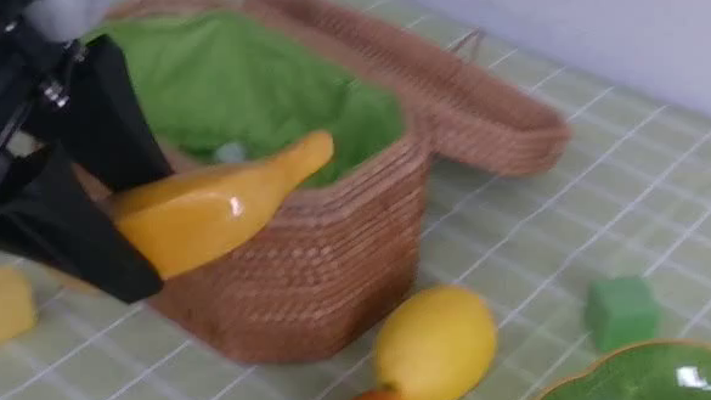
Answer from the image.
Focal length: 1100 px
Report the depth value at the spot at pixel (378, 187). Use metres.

0.627 metres

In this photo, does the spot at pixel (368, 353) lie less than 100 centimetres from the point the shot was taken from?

yes

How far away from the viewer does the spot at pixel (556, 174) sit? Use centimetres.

87.2 centimetres

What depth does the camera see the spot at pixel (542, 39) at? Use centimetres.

96.6 centimetres

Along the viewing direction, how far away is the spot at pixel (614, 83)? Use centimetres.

96.6 centimetres

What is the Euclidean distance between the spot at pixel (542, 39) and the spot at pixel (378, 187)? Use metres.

0.393 metres

